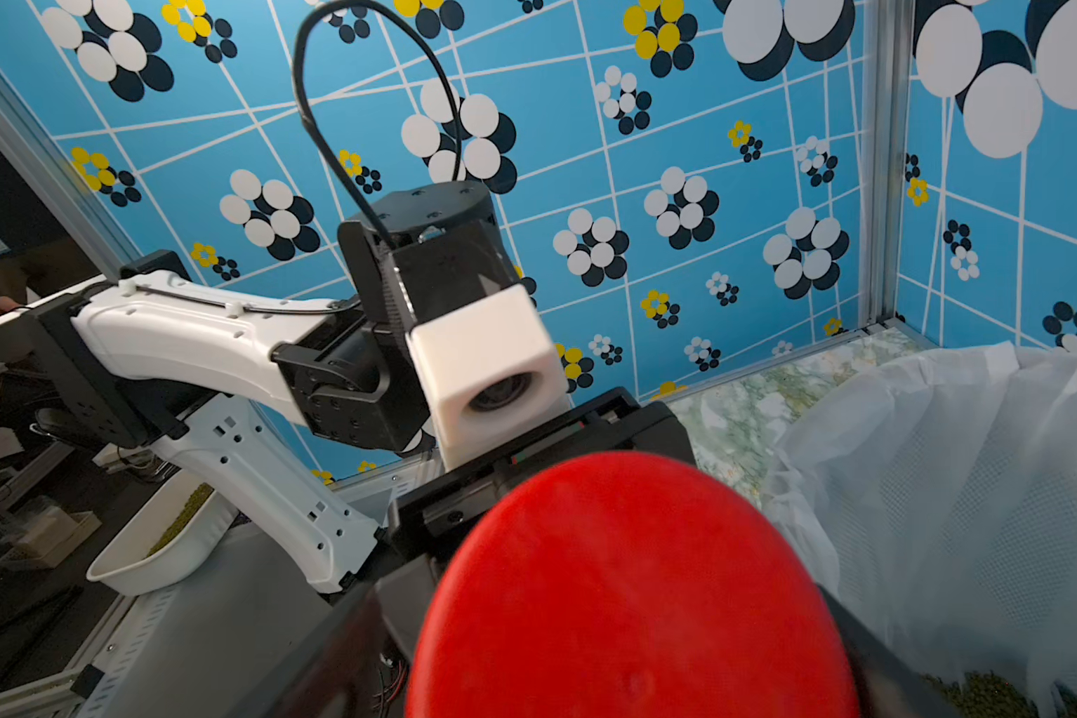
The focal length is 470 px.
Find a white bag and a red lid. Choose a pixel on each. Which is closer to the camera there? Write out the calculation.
White bag: at (994, 490), depth ≈ 31.1 cm
Red lid: at (629, 634), depth ≈ 6.5 cm
Depths: 6.5 < 31.1
Answer: red lid
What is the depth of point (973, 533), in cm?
33.2
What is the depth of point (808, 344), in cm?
81.4
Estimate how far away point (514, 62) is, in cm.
56.2
